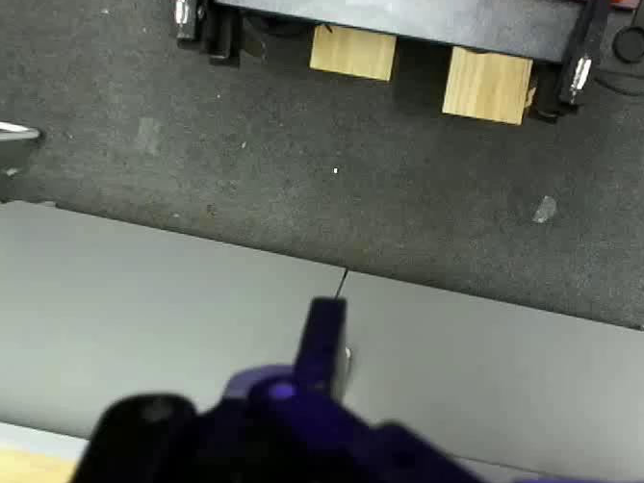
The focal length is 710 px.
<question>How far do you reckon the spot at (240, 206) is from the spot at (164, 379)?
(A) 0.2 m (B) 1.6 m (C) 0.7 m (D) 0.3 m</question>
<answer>C</answer>
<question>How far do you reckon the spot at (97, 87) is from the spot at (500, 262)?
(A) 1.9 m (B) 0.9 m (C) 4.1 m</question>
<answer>B</answer>
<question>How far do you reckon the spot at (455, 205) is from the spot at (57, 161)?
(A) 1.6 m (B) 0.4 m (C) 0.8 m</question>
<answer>C</answer>
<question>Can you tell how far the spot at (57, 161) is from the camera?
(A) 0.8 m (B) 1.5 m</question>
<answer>B</answer>
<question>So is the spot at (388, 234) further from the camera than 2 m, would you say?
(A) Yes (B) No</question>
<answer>B</answer>
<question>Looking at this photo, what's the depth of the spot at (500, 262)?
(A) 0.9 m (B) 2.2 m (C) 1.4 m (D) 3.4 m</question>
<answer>C</answer>
